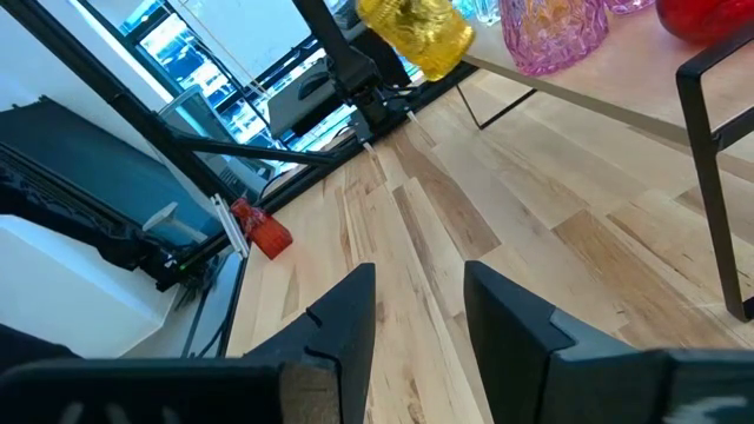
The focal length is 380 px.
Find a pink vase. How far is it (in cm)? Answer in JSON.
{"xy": [554, 28], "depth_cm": 26.5}
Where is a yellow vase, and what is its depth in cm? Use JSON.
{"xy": [420, 25], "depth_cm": 34.0}
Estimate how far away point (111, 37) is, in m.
3.173
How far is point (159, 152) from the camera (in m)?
0.725
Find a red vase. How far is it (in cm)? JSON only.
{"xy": [700, 21], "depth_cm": 19.6}
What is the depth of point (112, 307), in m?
2.845
